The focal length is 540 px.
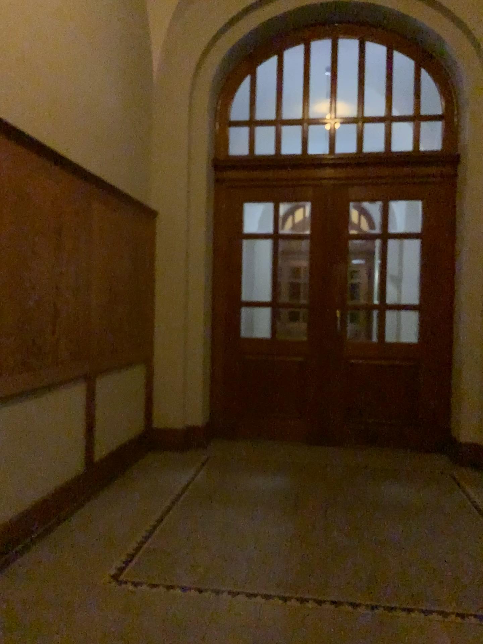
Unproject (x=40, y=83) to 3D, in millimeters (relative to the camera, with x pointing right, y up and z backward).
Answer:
(-1135, 1314, -3062)

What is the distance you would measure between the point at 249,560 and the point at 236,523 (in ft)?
1.61

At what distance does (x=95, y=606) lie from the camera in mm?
2410

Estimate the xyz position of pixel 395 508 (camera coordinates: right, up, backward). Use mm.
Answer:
(1047, -1309, -3662)

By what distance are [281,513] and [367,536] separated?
577 mm

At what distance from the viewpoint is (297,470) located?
4.45 m

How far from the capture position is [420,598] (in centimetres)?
255

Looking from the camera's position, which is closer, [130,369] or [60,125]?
[60,125]

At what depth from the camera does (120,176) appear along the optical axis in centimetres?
438

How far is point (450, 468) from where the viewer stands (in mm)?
4621

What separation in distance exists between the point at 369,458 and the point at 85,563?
2851mm

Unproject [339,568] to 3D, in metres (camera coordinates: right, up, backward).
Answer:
(0.52, -1.32, -2.81)

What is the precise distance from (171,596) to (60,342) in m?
1.60

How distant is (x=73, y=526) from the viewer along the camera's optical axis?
325 centimetres

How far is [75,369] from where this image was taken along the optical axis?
3.54 meters

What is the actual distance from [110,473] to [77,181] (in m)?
2.19

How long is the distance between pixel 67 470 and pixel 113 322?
1175 millimetres

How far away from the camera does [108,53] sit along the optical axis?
13.1ft

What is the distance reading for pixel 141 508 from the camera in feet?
11.7
